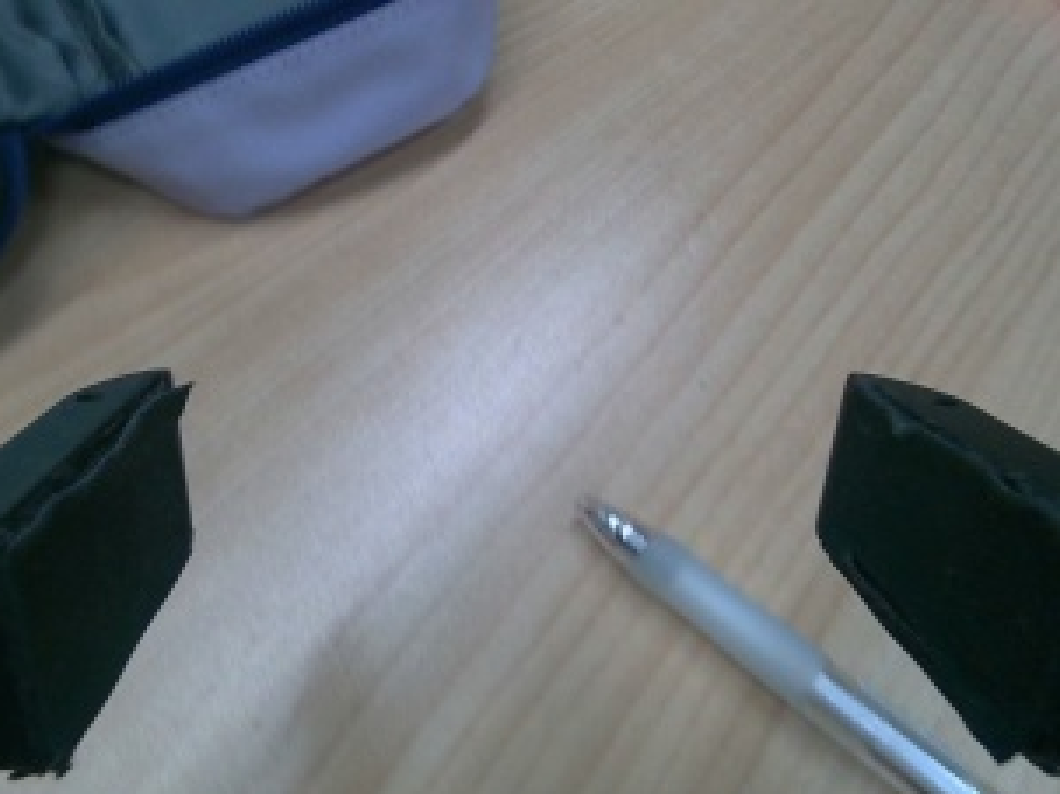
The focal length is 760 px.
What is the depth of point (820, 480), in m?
0.168
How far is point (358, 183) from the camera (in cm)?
20.1
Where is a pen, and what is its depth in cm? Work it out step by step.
Location: (788, 666)
Endpoints: (788, 701), (825, 654)
Apparent size = sqrt((825 - 788)**2 + (701 - 654)**2) = 60 px
True size ~ 1.1 cm
Depth = focal length * true size / apparent size = 760 * 1.1 / 60 = 13.9 cm
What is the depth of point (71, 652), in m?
0.073
